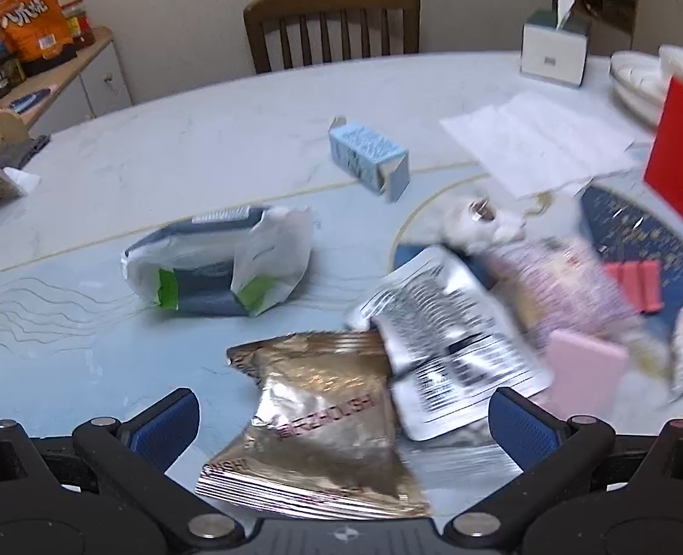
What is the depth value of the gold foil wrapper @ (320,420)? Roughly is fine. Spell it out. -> eighteen centimetres
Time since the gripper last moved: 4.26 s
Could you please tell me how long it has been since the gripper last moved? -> It has been 4.26 s since the gripper last moved.
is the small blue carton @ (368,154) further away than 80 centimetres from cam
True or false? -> false
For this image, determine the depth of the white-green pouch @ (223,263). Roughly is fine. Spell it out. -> twenty-four centimetres
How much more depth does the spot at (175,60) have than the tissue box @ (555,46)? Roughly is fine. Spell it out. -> fifty-nine centimetres
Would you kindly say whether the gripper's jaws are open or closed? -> Open
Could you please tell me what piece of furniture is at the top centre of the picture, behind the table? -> A wooden chair
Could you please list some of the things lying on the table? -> Foil packets, a small carton, a plastic packet, paper sheets
